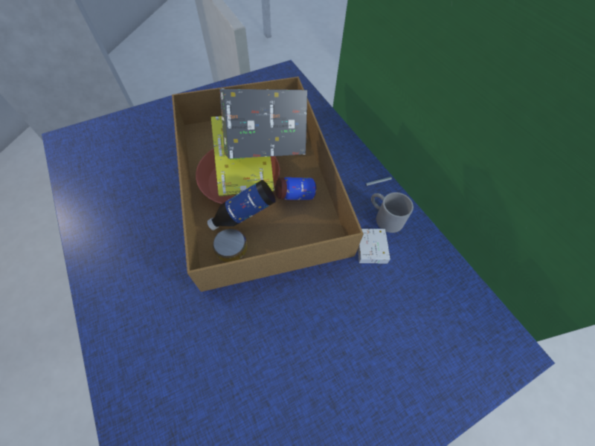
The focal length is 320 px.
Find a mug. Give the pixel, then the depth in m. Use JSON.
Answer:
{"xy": [396, 207], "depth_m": 0.901}

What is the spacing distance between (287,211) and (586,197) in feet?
2.380

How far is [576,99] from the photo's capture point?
0.691m

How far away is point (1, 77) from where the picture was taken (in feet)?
4.616

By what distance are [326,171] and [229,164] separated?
0.898 feet

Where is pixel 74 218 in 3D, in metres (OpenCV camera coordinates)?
(-0.616, -0.011, 0.881)

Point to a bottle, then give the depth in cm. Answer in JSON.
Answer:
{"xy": [243, 205], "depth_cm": 78.7}

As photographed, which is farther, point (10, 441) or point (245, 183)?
point (10, 441)

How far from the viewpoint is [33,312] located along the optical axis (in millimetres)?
1674

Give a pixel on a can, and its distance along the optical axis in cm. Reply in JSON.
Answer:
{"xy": [230, 244], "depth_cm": 80.8}

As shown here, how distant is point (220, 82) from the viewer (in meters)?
1.197

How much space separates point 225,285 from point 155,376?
240 millimetres

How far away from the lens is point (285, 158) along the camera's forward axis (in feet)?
3.303

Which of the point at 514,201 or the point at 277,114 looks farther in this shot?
the point at 514,201

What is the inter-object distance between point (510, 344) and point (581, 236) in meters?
0.335

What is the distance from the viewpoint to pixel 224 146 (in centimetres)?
84.6

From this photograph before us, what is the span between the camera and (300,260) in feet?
2.539

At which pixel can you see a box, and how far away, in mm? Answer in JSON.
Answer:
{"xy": [263, 122], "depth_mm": 803}

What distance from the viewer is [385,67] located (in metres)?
1.175

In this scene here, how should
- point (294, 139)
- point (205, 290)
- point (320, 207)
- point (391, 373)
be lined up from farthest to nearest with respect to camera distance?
point (320, 207) → point (294, 139) → point (205, 290) → point (391, 373)

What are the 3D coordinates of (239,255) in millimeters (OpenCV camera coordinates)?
(-145, 82, 806)
